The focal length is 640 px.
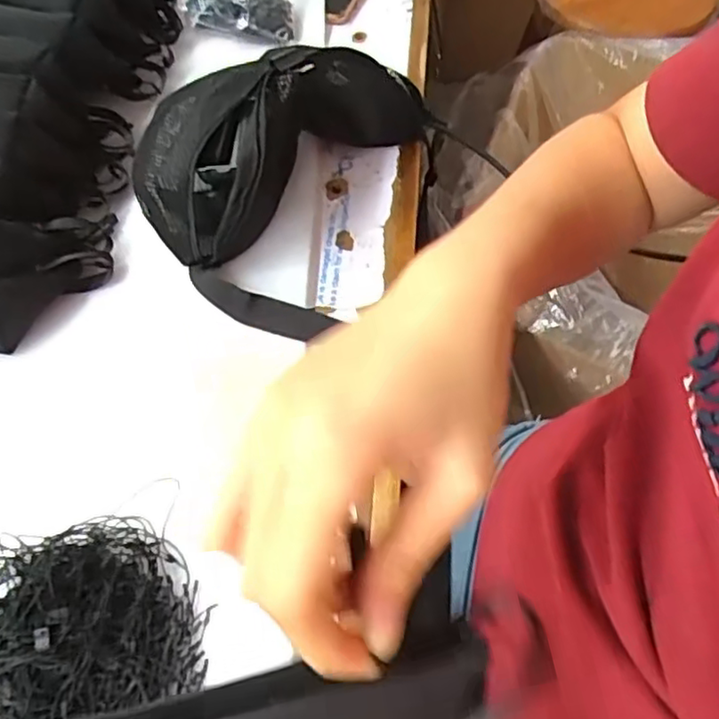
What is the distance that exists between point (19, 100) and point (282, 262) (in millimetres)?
221

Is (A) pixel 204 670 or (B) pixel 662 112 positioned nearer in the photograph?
(B) pixel 662 112

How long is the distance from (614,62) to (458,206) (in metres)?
0.399

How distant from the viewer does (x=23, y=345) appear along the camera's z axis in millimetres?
459

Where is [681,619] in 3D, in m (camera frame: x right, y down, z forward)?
(0.124, 0.100, 0.247)

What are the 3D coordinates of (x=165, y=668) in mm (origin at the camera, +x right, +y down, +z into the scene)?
(-101, 162, 350)

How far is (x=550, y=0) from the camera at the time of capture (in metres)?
0.948

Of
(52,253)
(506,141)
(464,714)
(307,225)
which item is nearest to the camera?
(464,714)

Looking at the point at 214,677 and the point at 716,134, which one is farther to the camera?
the point at 214,677

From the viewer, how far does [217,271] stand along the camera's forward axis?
47.4 centimetres

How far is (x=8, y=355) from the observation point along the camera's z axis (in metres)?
0.456

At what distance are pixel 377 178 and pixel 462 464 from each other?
15.90 inches

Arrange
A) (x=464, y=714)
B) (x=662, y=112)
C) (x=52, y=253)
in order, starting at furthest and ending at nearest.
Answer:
(x=52, y=253) > (x=662, y=112) > (x=464, y=714)

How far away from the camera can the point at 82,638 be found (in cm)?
34.5

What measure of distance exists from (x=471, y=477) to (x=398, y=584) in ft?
0.131

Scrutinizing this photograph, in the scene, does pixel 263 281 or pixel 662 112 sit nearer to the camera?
pixel 662 112

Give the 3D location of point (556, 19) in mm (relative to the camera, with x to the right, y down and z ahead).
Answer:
(301, -519, 948)

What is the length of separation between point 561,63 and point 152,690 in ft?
3.000

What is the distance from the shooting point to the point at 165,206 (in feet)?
1.619

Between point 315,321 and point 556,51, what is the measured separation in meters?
0.686

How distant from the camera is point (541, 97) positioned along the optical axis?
92.1 centimetres

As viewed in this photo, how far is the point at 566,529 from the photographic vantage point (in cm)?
30.3

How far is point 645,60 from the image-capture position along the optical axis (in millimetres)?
904
